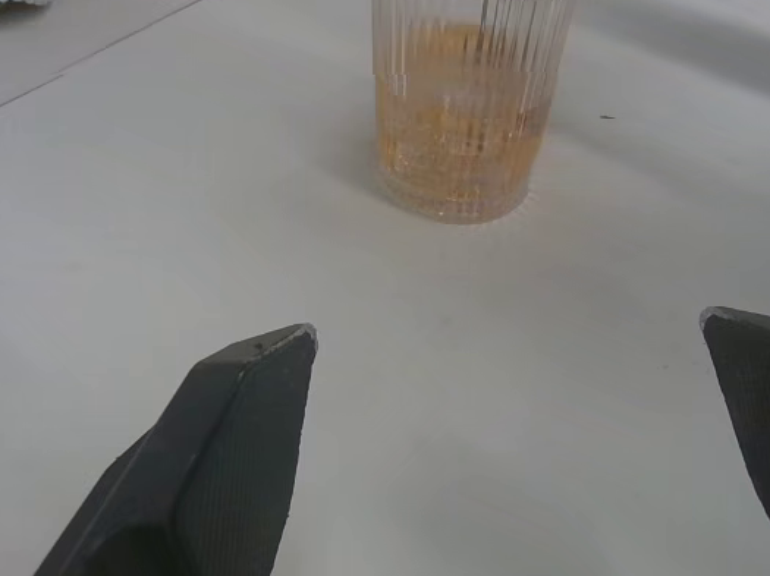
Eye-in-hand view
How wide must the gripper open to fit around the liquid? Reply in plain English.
I'd estimate 2.5 inches.
